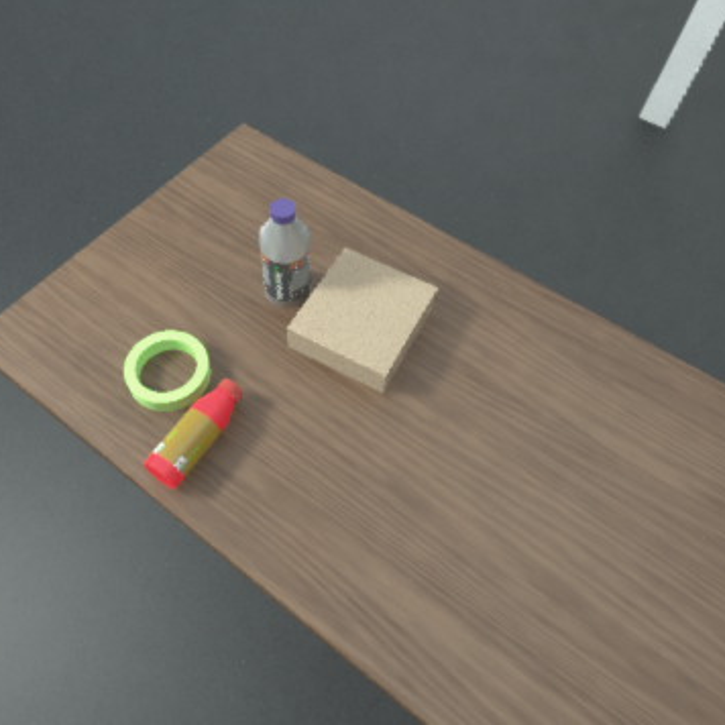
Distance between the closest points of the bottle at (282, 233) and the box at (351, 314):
1.7 cm
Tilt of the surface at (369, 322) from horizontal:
0°
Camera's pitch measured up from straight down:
31°
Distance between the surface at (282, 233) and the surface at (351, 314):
13.5 cm
